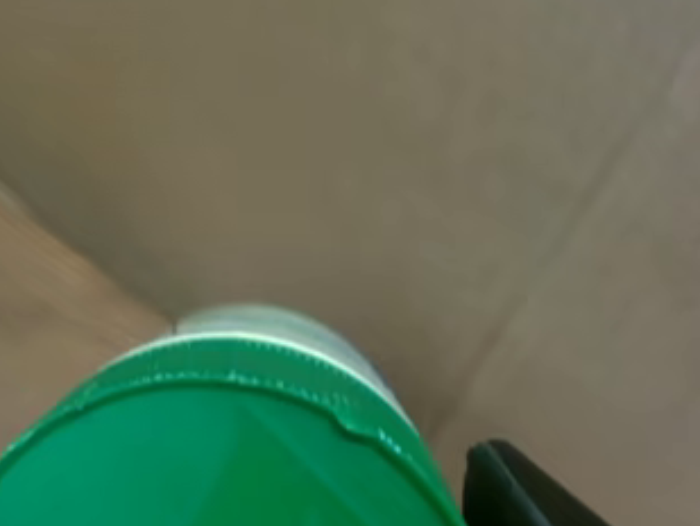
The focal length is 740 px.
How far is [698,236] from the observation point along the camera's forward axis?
285mm

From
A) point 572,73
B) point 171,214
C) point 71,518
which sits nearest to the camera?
point 71,518

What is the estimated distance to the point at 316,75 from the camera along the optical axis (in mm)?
331

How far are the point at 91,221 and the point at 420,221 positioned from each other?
252 mm

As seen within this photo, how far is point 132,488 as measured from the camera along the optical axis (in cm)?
8.6

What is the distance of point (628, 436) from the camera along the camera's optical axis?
347 millimetres

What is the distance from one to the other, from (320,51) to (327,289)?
13.0 centimetres

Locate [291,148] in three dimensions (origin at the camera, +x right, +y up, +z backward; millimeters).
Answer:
(-30, 57, -360)

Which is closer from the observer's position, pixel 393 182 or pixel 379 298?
pixel 393 182

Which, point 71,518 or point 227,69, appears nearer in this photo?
point 71,518

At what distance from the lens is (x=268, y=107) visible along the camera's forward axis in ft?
1.17

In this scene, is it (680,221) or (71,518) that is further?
(680,221)

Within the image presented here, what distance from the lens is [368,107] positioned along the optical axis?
326mm

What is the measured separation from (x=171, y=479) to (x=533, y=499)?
40 millimetres

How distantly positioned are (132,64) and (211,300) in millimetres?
153

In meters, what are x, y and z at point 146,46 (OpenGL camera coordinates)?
(-0.109, 0.116, -0.377)

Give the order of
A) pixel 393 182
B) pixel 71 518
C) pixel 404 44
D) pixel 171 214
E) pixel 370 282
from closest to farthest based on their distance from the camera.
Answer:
pixel 71 518, pixel 404 44, pixel 393 182, pixel 370 282, pixel 171 214

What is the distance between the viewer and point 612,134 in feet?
0.92

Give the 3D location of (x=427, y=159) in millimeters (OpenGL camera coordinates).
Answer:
(32, 45, -325)

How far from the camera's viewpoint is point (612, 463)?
35.9cm

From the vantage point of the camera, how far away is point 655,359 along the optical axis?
321 mm

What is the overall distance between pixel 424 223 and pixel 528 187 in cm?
5.3

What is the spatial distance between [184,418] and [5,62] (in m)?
0.45
